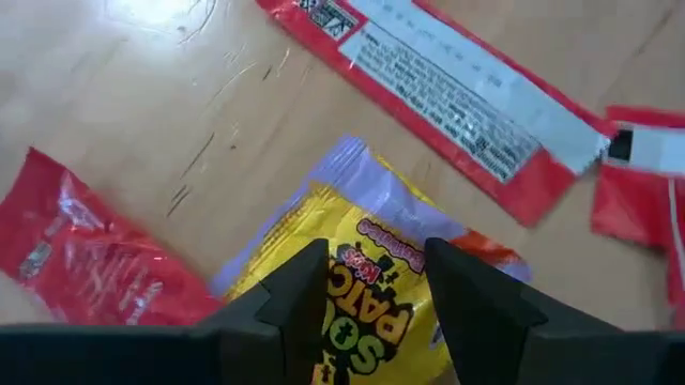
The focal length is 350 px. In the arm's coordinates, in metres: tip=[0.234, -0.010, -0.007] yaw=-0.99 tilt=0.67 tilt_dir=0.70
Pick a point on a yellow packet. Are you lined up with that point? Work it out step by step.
Yellow packet: pixel (364, 289)
Spot straight below the gripper: (377, 257)
Offset right in the image: about -0.004 m
Offset up in the image: about -0.010 m
Image right, in the arm's axes = (cos(yaw), sin(yaw)) = (cos(-0.99), sin(-0.99)) = (0.549, -0.836)
Image up, in the arm's axes = (-sin(yaw), cos(yaw)) = (0.836, 0.549)
Move = offset right * image right + offset up * image up = -0.004 * (0.549, -0.836) + (-0.010) * (0.836, 0.549) = (-0.011, -0.002) m
Goal = tip + move = (0.234, -0.010) + (-0.011, -0.002) = (0.223, -0.012) m
Distance to move = sqrt((-0.011)^2 + (-0.002)^2) = 0.011 m
Lined up (within 0.02 m)? 0.011 < 0.02, so yes
